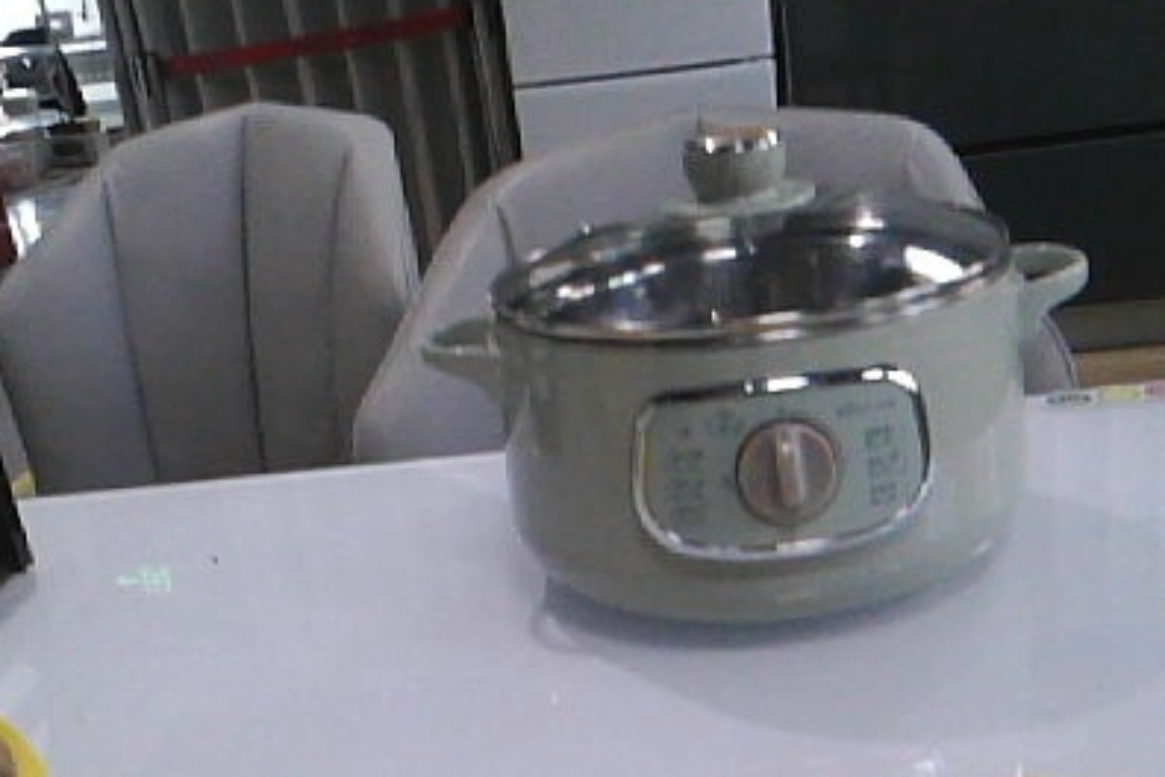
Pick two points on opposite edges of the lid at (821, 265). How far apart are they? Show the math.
Physical size ≈ 22.9 cm
Opposite edges: (496, 308), (1007, 242)
Size in pixels = √((1007 − 496)² + (308 − 242)²) = 515 px
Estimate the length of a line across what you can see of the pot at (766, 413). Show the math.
Physical size ≈ 17.9 cm
Opposite edges: (743, 218), (795, 615)
Size in pixels = √((795 − 743)² + (615 − 218)²) = 400 px
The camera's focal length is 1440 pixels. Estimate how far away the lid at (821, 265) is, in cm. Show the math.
Depth = focal length × physical size ÷ size in pixels = 1440 × 22.9 ÷ 515 = 64.0 cm
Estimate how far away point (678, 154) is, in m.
1.058
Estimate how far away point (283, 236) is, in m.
1.532
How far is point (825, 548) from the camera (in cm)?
58.9
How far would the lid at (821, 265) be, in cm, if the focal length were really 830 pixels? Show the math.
Depth = focal length × physical size ÷ size in pixels = 830 × 22.9 ÷ 515 = 36.9 cm
